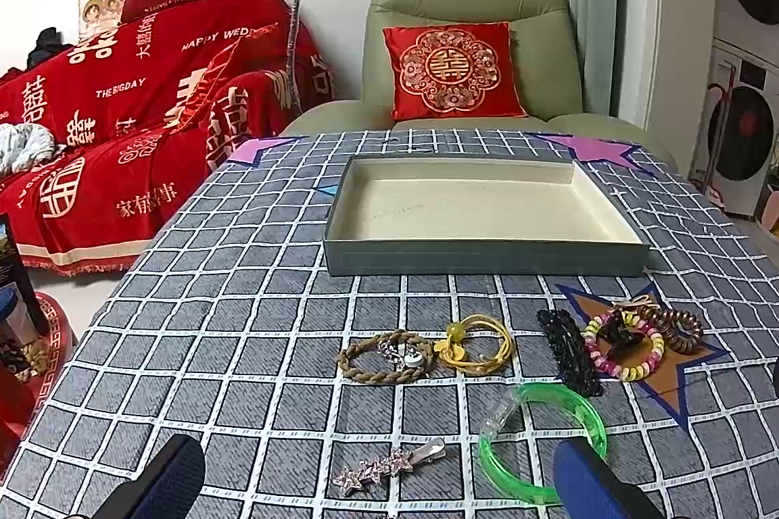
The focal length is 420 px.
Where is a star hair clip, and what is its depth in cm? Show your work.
Position in the image: (399, 461)
Edge pixels: (337, 484), (445, 443)
Size in pixels = sqrt((445 - 337)^2 + (484 - 443)^2) = 116 px
True size ≈ 6.3 cm
Distance = focal length * true size / size in pixels = 420 * 6.3 / 116 = 22.8 cm
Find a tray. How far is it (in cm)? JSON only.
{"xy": [404, 214], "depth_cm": 42.3}
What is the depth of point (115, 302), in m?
0.345
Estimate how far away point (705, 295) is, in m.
0.307
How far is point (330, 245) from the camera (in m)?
0.334
